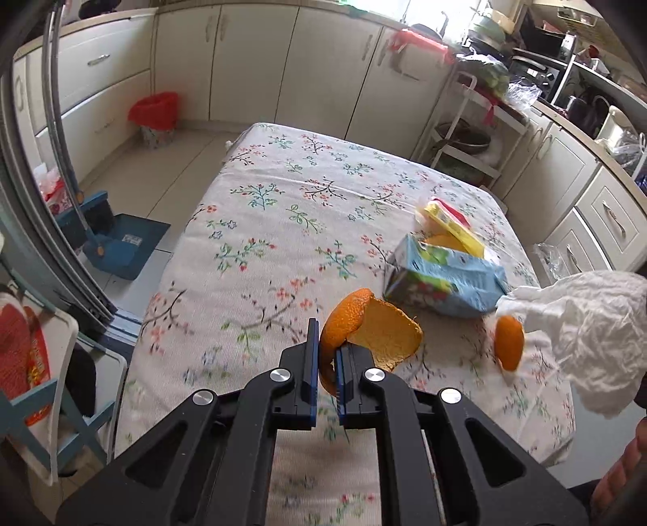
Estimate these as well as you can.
Q: What's the depth of pixel x=254, y=214 in this frame? (Unit: mm) A rough figure will do.
A: ~235 mm.
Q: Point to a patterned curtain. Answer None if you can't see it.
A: None
Q: From this vantage point, how far off is the floral table at x=263, y=194? (Unit: mm) A rough figure will do. Answer None if you can't see it.
A: ~256 mm.
Q: Estimate the camera's range to the big orange peel. (Unit: mm) A rough figure will do. Answer None if you can't see it.
A: ~127 mm.
Q: Which lies at the greater depth: the yellow wrapper or pixel x=350, y=60? Answer None if you can't see it.
A: Pixel x=350, y=60.
